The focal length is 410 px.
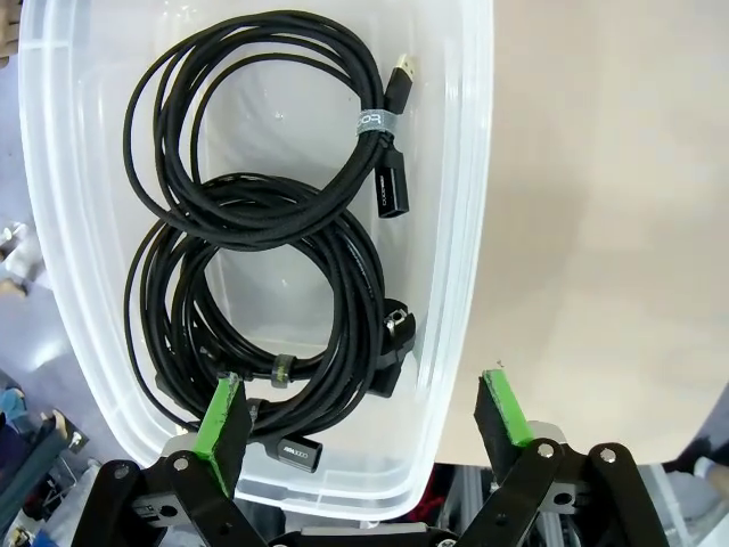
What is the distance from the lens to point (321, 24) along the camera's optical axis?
0.606 ft

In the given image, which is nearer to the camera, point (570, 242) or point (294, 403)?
point (294, 403)

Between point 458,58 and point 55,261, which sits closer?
point 458,58

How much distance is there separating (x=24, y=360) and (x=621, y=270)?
2.802 metres

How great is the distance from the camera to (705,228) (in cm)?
23.2

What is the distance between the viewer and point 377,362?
223 millimetres

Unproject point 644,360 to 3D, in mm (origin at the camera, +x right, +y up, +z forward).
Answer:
(239, -68, 289)

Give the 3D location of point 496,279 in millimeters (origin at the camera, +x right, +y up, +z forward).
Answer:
(92, 0, 275)

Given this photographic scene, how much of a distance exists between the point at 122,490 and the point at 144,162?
0.223 m

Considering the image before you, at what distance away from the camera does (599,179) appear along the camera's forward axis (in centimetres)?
23.3

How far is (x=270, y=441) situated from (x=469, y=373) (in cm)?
16.7

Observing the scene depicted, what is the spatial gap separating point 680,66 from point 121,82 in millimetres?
354

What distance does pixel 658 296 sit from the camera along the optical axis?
0.262 metres

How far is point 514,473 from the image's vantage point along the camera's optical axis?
86mm

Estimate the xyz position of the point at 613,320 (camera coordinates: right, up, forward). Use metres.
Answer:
(0.193, -0.031, 0.277)

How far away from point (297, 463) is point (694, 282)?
12.55 inches

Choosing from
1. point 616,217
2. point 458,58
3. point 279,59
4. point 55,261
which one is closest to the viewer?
point 458,58

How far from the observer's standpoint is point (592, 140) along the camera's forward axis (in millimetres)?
223

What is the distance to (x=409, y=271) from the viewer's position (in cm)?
27.7

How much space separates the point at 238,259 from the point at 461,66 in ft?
0.677

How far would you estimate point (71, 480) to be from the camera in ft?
7.134

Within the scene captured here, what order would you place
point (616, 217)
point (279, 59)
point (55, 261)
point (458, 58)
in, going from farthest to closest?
point (616, 217) → point (279, 59) → point (55, 261) → point (458, 58)
